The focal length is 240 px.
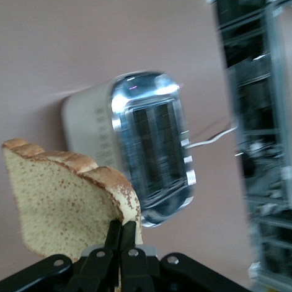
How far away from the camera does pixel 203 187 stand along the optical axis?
797mm

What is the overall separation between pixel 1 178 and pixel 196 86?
613 mm

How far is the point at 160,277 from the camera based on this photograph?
0.351 feet

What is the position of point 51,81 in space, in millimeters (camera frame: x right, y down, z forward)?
(-181, -125, 453)

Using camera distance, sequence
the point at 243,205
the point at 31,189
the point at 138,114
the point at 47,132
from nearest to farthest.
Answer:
the point at 31,189 < the point at 138,114 < the point at 47,132 < the point at 243,205

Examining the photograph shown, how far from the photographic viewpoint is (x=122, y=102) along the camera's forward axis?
1.126ft

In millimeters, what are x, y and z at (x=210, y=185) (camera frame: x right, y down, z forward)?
(222, 134, 826)

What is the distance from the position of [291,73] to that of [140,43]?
51.07 inches

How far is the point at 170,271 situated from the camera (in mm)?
104

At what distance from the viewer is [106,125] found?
0.346 metres

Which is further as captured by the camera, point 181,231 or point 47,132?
point 181,231

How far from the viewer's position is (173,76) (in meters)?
0.700

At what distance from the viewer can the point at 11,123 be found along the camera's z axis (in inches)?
15.87

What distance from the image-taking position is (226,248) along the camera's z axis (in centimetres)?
89.1

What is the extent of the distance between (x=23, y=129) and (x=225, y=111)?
2.326 feet

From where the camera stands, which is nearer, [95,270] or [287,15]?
[95,270]

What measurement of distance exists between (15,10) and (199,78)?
0.553m

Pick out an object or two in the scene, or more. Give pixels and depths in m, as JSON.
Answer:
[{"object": "bread", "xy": [65, 199], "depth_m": 0.175}]
